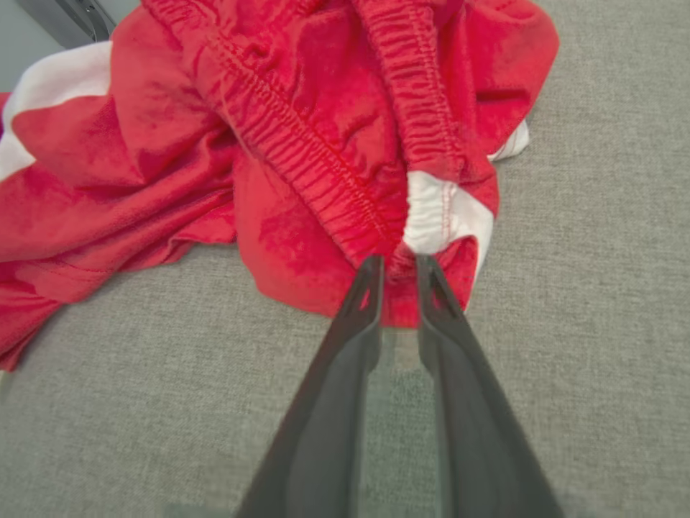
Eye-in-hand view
Estimate how far from the lens the point at (620, 96) is. [cm] Answer in JSON.

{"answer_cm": 13.9}

Along the viewing direction, how far away is the point at (297, 373)? [cm] Answer in JSON.

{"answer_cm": 13.1}

Report the depth value at the point at (204, 105). [cm] Answer in JSON.

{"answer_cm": 12.3}

Let me know the depth of the point at (4, 387). [cm] Answer in JSON.

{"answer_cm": 16.9}

Depth to the point at (176, 203), please. [cm] Answer in JSON.

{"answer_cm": 14.4}

